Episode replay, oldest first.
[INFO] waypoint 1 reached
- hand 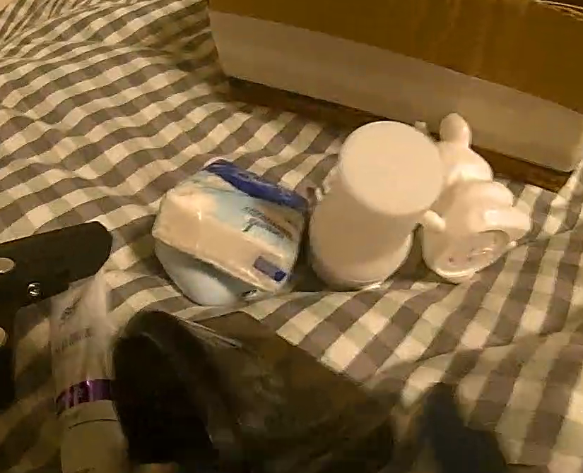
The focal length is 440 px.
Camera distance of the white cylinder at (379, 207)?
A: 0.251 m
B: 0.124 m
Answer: B
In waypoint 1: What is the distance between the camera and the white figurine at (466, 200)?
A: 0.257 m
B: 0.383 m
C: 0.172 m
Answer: C
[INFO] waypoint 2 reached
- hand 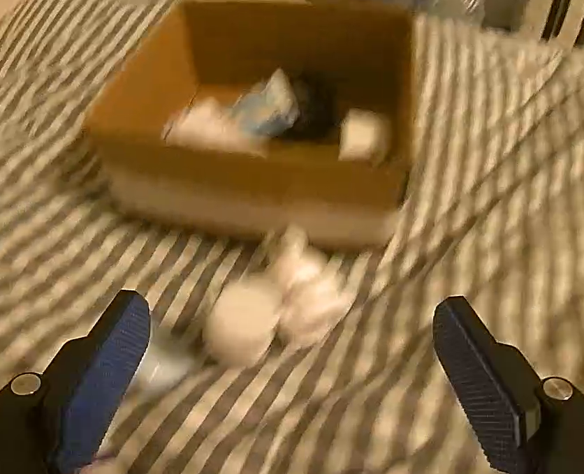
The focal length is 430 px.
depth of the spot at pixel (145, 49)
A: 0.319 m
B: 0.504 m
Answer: A
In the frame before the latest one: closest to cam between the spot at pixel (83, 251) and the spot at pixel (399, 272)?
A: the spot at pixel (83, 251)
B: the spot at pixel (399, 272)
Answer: A
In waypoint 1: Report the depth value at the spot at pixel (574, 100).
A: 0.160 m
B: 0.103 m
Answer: A
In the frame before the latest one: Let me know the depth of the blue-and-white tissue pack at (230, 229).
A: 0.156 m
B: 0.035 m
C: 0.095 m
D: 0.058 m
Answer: A
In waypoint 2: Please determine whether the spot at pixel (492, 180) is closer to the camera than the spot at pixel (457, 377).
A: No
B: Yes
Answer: A
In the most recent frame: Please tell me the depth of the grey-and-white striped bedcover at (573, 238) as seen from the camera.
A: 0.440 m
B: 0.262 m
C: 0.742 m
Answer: B
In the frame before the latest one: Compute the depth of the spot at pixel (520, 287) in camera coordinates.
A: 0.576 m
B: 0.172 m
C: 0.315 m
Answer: B
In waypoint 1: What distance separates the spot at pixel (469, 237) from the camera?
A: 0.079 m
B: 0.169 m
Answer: B
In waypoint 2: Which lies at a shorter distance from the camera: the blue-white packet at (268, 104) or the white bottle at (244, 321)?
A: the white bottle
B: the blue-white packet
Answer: A
